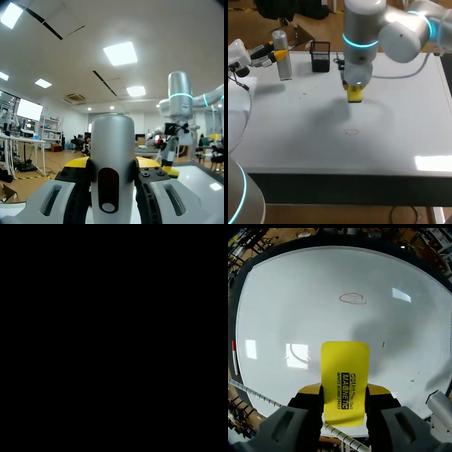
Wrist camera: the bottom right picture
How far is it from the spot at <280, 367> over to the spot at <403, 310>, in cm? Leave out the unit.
31.2
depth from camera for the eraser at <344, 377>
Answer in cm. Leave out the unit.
8.7
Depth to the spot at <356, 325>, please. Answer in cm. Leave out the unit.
18.4
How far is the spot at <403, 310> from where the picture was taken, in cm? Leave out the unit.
17.7
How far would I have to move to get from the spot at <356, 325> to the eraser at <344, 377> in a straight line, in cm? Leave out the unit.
11.9
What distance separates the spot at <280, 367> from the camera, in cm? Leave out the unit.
19.7
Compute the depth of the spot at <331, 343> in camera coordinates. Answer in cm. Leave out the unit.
9.0
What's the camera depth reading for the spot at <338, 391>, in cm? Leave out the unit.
8.6
